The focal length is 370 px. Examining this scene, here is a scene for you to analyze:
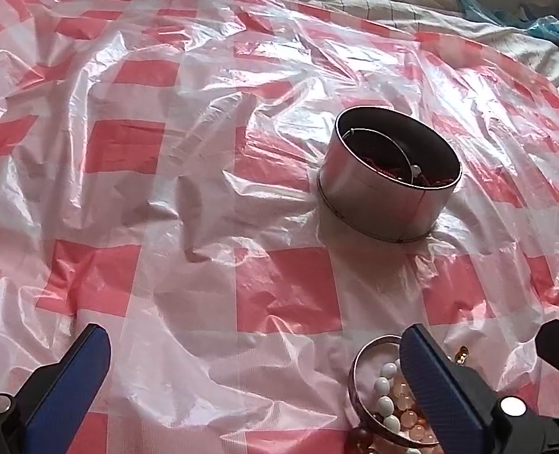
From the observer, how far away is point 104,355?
105mm

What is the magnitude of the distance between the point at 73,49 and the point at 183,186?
0.771ft

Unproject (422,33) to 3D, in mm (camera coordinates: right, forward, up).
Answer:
(280, 599, 367)

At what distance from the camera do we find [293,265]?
0.21m

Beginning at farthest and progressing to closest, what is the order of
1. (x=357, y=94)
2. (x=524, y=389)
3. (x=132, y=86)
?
(x=357, y=94)
(x=132, y=86)
(x=524, y=389)

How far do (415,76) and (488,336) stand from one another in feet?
1.25

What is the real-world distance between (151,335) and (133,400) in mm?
39

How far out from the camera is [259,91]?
332 millimetres

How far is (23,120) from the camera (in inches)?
9.24

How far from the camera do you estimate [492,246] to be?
253 millimetres

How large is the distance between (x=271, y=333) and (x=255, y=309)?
0.02 metres

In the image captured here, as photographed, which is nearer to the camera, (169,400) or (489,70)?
(169,400)

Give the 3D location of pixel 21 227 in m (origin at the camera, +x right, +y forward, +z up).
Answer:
(-0.158, 0.186, -0.001)

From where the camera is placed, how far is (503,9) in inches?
39.81

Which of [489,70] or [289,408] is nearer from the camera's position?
[289,408]

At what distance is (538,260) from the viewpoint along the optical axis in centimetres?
26.6

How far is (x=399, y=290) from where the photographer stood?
0.21 meters
